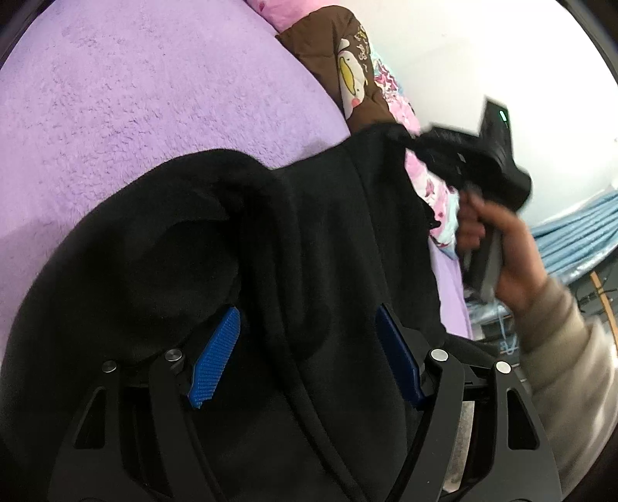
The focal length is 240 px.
What's the as-the-crow-flies distance from the point at (320,138) to the point at (188,196) (centimeters)?
=> Close to 29.2cm.
Would you say the purple bed cover at (135,108) sits under 4.9cm away from the camera?
=> no
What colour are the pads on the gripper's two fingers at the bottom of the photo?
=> The finger pads are blue.
Depth reading at the point at (138,216) (centimeters)?
=> Somewhere near 7.8cm.
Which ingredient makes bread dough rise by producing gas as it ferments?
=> Yeast
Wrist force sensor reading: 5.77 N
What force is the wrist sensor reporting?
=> 5.77 N
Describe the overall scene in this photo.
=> A wide-angle view looks over a bed with a lavender cover, where a large dark garment is spread out in front of a black gripper. On the right, a person's hand holds another black device near the garment. Patterned bedding, a pale wall and some hanging fabric are in the background.
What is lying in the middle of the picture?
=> A black garment
Pick the farther one: the point at (290,80) or the point at (409,165).
=> The point at (409,165) sits farther back.
